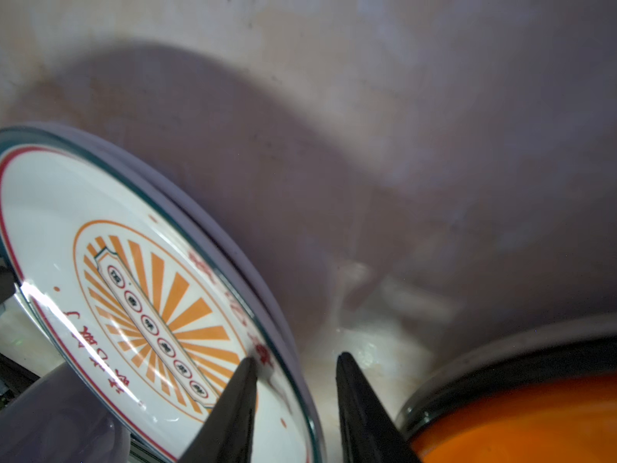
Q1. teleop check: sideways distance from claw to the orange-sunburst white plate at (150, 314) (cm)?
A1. Looks like 7.1 cm left.

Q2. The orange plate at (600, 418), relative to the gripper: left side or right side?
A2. Right, I think.

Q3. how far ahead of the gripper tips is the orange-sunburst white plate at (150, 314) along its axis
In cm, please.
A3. About 3.4 cm along the axis.

